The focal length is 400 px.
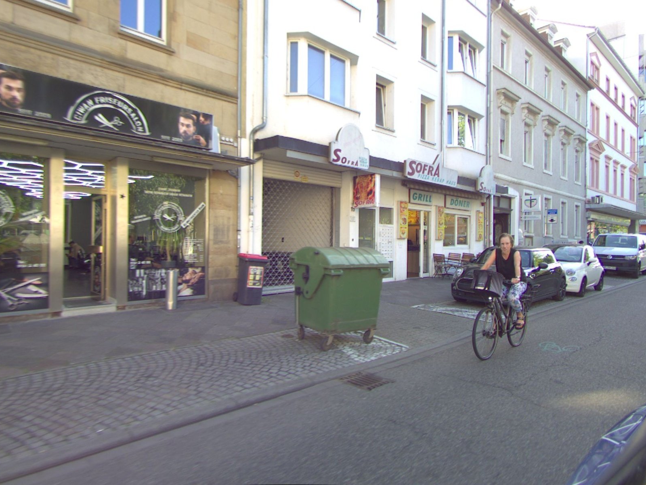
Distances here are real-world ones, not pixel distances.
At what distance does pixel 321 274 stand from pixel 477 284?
2.11 metres

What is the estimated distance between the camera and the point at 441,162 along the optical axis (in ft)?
49.5

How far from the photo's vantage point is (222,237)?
29.1 ft

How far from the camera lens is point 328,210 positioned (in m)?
12.1

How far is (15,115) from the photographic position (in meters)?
5.28

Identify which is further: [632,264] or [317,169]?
[632,264]

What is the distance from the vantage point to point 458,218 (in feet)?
54.5

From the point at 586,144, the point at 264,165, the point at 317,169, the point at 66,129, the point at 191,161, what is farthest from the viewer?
the point at 586,144

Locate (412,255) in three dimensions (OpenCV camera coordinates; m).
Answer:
(3.76, 0.53, 17.28)

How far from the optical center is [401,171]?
11897mm

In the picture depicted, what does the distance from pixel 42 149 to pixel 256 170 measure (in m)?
4.41

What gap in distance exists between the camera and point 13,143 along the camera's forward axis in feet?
20.0

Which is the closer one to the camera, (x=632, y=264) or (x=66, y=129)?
(x=66, y=129)

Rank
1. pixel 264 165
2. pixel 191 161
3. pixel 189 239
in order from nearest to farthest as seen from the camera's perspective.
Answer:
pixel 191 161 < pixel 189 239 < pixel 264 165

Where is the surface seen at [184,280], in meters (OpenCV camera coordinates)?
(-2.90, 0.77, 8.21)

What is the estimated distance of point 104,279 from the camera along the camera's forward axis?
7635 mm

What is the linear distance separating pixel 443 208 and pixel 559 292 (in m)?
5.19

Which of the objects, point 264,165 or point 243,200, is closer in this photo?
point 243,200

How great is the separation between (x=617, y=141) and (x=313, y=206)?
3305 cm

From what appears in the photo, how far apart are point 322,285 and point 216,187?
409 cm

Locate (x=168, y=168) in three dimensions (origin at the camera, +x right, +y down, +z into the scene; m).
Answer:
(-3.13, -1.44, 7.89)

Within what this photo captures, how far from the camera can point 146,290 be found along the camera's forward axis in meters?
7.65

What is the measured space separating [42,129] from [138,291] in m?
3.23
